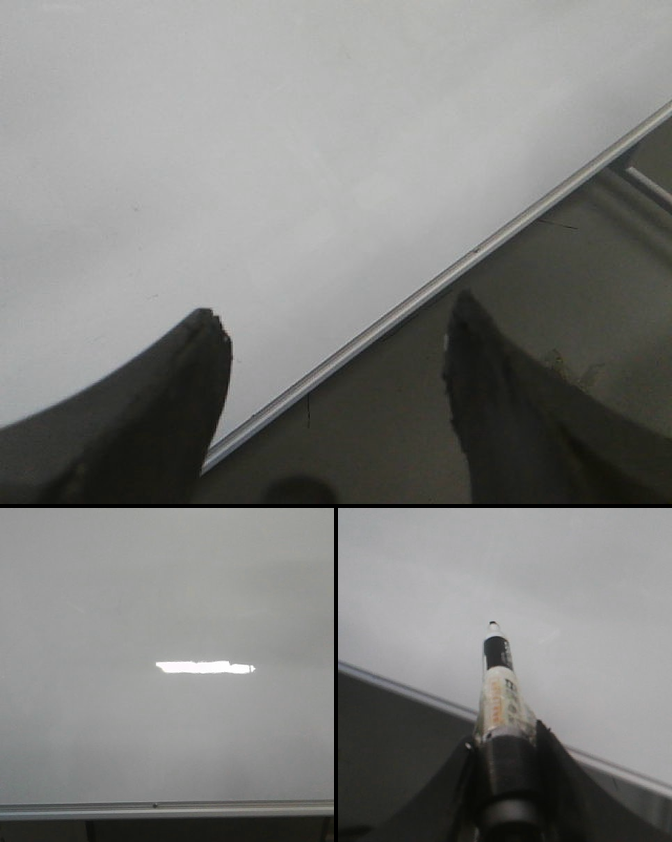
### Estimate how far from the lens the whiteboard at x=264, y=137 is.
around 38cm

### From the camera's viewpoint, is pixel x=595, y=299 closer in than pixel x=321, y=186? Write 1 for yes and 0 for no.
0

### Depth reading at pixel x=485, y=272?
around 121cm

### does pixel x=470, y=392 sit further than 20cm away from the lens
Write 1 for yes and 0 for no.
0

### which is deeper pixel x=570, y=208 or pixel x=438, y=267
pixel x=570, y=208

### Could you estimate how far pixel x=405, y=115 is from the camera?
around 42cm

### Find the real distance, not the image one, between pixel x=405, y=115 and the whiteboard at x=264, y=137.
around 12cm

